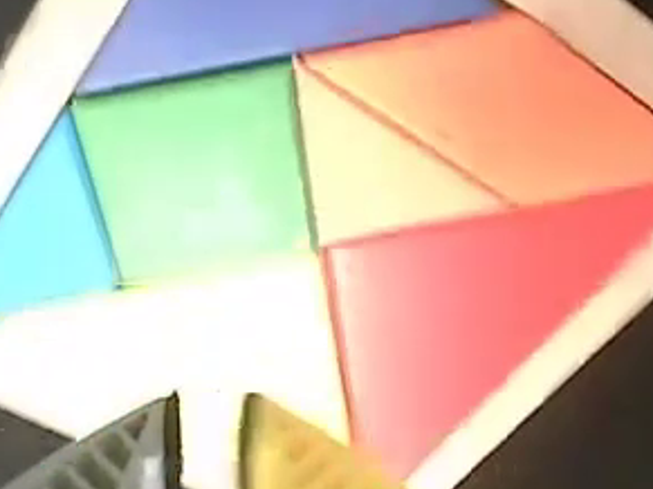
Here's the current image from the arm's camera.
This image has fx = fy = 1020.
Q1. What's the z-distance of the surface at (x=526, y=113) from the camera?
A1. about 6.8 in

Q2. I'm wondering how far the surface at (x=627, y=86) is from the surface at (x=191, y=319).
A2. about 3.3 in

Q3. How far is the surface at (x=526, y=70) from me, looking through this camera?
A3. about 6.7 in

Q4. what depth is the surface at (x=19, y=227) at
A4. about 6.8 in

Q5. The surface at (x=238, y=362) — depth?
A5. about 7.7 in

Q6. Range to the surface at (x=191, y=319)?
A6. about 7.4 in

